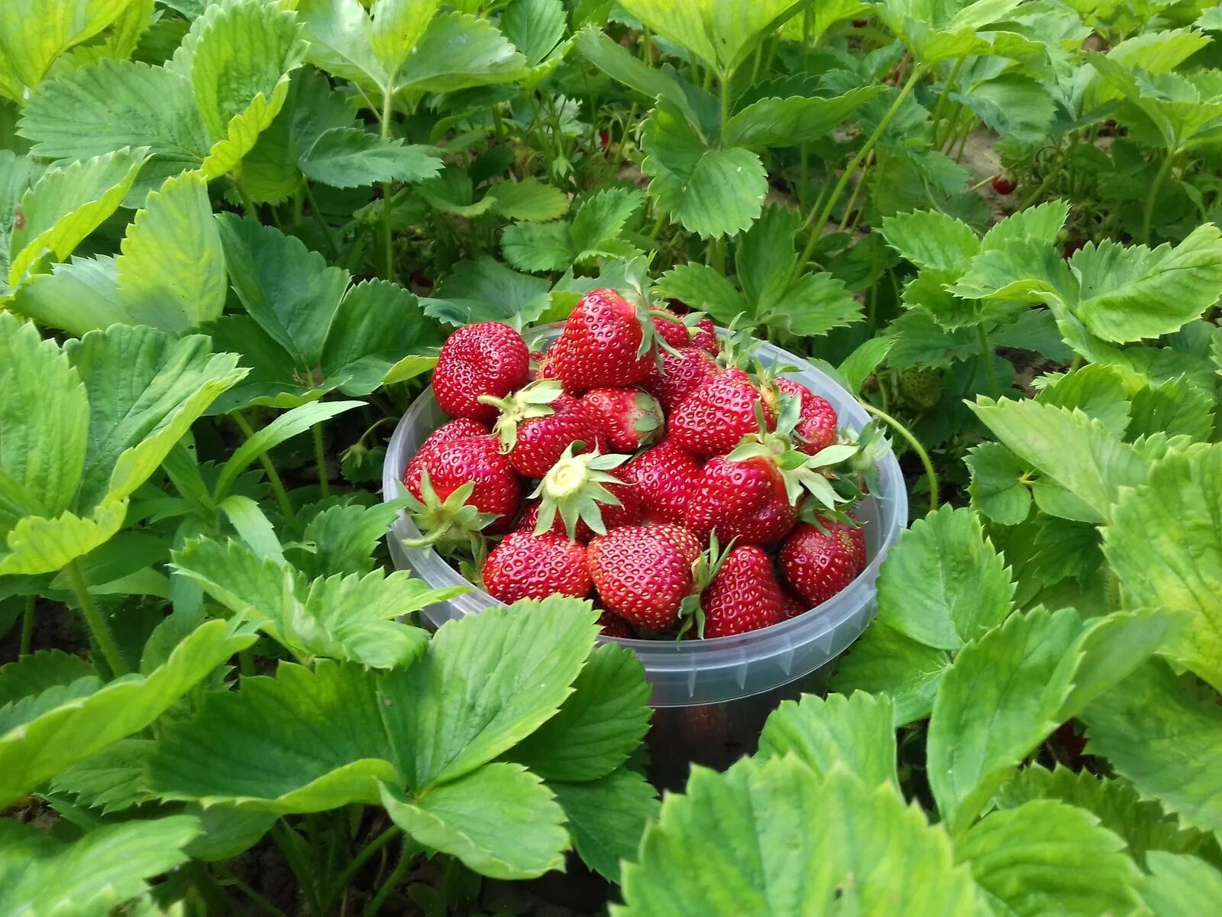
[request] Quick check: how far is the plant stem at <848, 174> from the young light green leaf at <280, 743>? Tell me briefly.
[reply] About 314 mm.
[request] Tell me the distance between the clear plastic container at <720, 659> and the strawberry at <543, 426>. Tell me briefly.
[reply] ~85 mm
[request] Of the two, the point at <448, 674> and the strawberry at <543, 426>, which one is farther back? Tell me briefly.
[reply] The strawberry at <543, 426>.
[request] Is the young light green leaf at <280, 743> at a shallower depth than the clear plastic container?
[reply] yep
